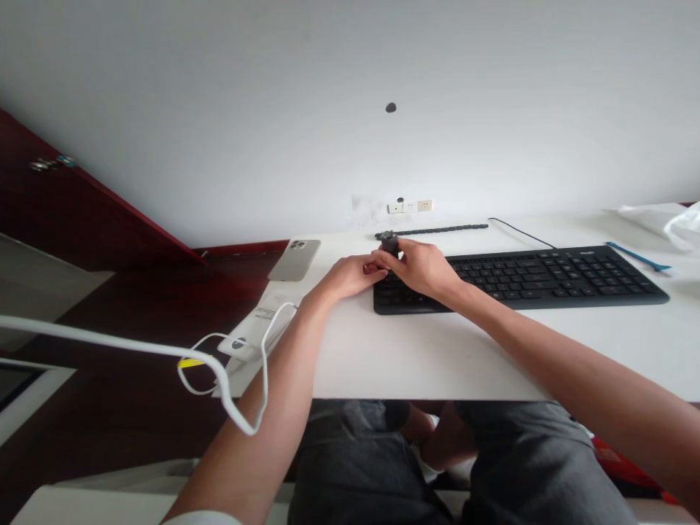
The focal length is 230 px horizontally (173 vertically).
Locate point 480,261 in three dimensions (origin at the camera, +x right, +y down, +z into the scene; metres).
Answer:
(0.242, -0.003, 0.398)

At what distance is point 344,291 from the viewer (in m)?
0.35

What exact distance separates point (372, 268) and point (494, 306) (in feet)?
0.70

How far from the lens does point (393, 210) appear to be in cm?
133.7

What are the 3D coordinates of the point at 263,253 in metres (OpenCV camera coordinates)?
(-0.690, -0.099, 1.894)

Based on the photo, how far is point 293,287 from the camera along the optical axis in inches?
18.15

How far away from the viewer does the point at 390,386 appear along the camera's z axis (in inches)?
11.33

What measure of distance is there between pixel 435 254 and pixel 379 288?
13.5cm

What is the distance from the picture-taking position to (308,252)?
54.2 centimetres

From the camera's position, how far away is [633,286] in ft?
0.98

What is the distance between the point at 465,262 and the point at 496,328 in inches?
7.47

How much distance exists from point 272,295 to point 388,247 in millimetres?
250

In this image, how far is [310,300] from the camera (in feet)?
1.13

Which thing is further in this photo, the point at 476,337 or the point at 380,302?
the point at 380,302

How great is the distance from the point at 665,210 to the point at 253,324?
827mm

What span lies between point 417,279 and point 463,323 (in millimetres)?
127

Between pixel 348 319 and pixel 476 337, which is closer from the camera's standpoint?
pixel 476 337

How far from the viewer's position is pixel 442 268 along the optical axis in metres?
0.30

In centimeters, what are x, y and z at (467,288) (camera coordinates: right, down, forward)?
(15.8, 4.6, 28.9)

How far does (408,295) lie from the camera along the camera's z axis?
0.37 meters
